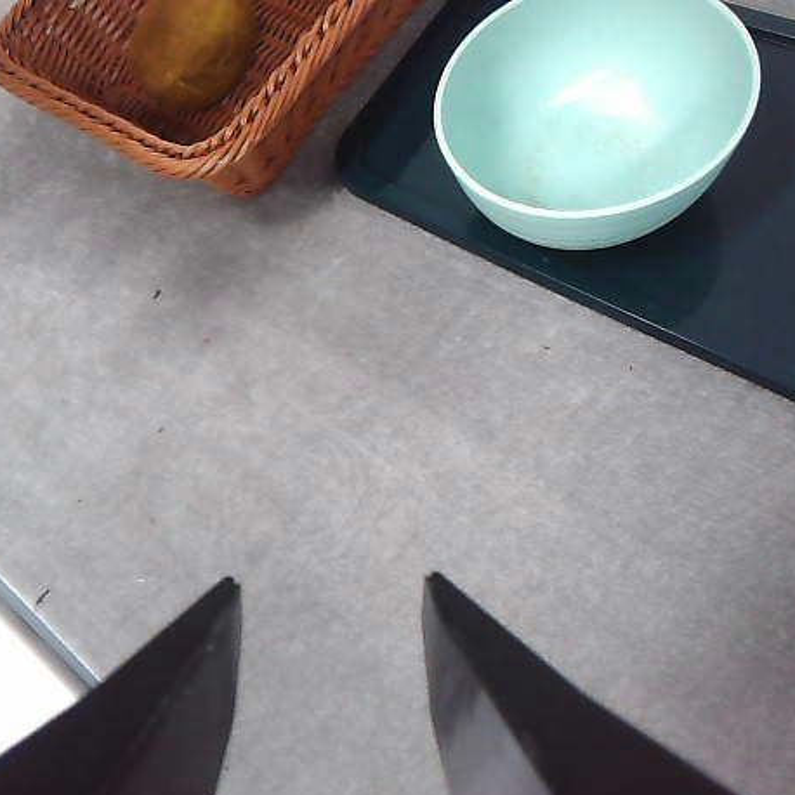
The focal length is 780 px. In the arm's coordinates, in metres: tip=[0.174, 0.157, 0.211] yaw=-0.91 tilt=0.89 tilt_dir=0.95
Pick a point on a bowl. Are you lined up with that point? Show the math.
Bowl: pixel (597, 113)
Going straight down, the gripper lands at: (496, 721)
Error right in the image ≈ 0.072 m
Error up in the image ≈ 0.258 m
Image right, in the arm's axes = (cos(yaw), sin(yaw)) = (cos(-0.91), sin(-0.91)) = (0.614, -0.790)
Image up, in the arm's axes = (-sin(yaw), cos(yaw)) = (0.790, 0.614)
Move = error right * image right + error up * image up = 0.072 * (0.614, -0.790) + 0.258 * (0.790, 0.614) = (0.248, 0.102) m
Target = tip + move = (0.174, 0.157) + (0.248, 0.102) = (0.422, 0.259) m
Length of the move = sqrt(0.248^2 + 0.102^2) = 0.268 m
Lined up (within 0.02 m)? 0.268 >= 0.02, so no
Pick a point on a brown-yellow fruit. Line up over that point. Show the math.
Brown-yellow fruit: pixel (193, 44)
Going straight down, the gripper lands at: (496, 721)
Error right in the image ≈ -0.114 m
Error up in the image ≈ 0.316 m
Image right, in the arm's axes = (cos(yaw), sin(yaw)) = (cos(-0.91), sin(-0.91)) = (0.614, -0.790)
Image up, in the arm's axes = (-sin(yaw), cos(yaw)) = (0.790, 0.614)
Move = error right * image right + error up * image up = -0.114 * (0.614, -0.790) + 0.316 * (0.790, 0.614) = (0.180, 0.284) m
Target = tip + move = (0.174, 0.157) + (0.180, 0.284) = (0.354, 0.441) m
Length of the move = sqrt(0.180^2 + 0.284^2) = 0.336 m
Lined up before the move (within 0.02 m)? 0.336 >= 0.02, so no
